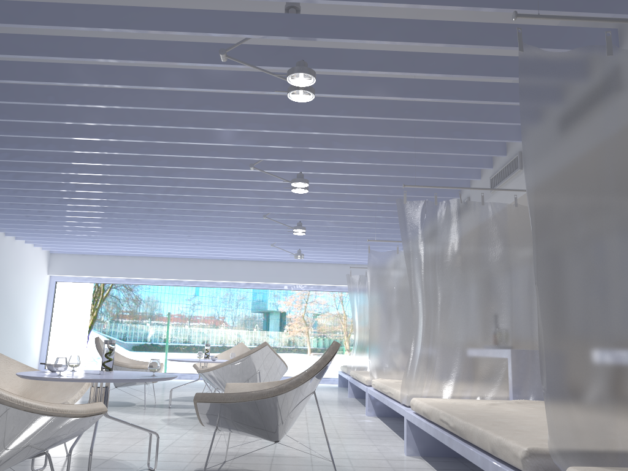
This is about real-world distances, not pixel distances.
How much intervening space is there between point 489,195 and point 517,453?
146 inches

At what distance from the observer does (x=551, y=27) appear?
3180mm

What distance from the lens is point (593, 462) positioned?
1.68 m

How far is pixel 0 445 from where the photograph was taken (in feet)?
6.02

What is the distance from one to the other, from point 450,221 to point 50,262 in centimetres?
961

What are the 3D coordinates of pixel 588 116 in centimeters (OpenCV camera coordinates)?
(100, -44, 199)

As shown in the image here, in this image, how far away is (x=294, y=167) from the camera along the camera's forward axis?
5527 millimetres

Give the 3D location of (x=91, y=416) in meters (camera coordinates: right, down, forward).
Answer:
(-0.86, 0.70, 2.10)

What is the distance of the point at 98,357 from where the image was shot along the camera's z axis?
41.3 ft

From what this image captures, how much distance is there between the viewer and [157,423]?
16.1 feet

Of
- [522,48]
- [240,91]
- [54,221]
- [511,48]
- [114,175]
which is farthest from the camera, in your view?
[54,221]

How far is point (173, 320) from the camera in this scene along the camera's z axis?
1281 centimetres

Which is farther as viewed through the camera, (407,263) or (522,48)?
(407,263)

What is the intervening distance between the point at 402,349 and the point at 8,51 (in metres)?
4.66

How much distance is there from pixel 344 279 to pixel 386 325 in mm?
5136

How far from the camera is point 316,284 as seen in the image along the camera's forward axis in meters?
11.3

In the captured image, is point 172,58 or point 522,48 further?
point 172,58

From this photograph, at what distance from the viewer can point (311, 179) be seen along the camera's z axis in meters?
5.87

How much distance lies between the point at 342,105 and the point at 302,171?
1432 millimetres

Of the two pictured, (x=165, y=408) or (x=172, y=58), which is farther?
(x=165, y=408)

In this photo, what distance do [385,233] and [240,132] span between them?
156 inches

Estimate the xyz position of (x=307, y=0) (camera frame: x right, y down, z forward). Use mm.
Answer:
(-33, -1204, 2784)

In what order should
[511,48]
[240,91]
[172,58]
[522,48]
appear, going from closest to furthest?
[522,48] < [511,48] < [172,58] < [240,91]
